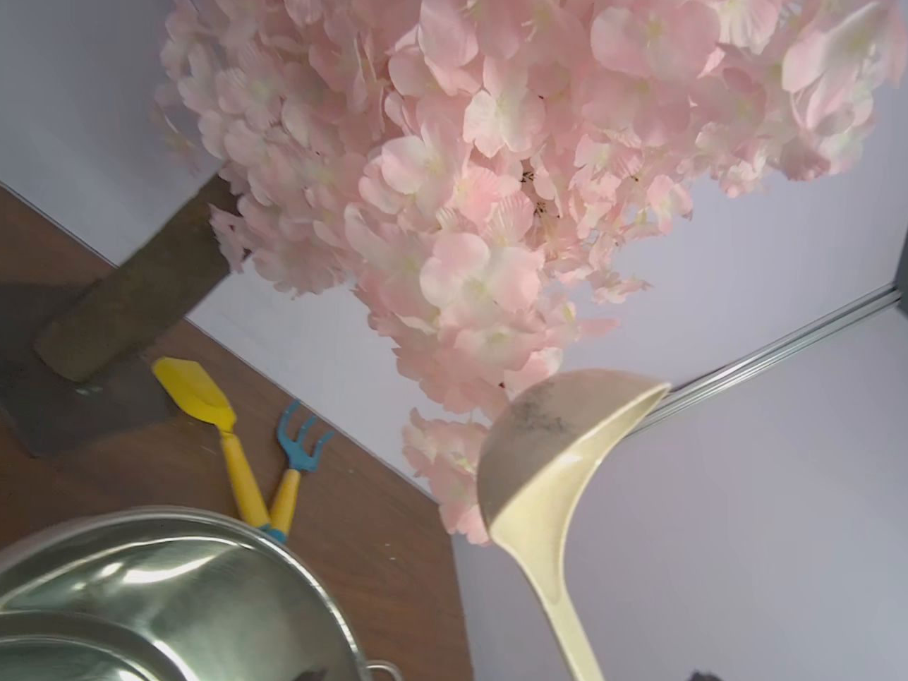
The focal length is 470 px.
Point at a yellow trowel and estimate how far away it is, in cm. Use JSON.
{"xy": [181, 375], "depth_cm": 53.1}
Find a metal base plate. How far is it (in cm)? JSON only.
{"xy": [59, 416], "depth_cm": 41.9}
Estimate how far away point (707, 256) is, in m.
0.712
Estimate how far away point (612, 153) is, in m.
0.220
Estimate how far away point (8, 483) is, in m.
0.367
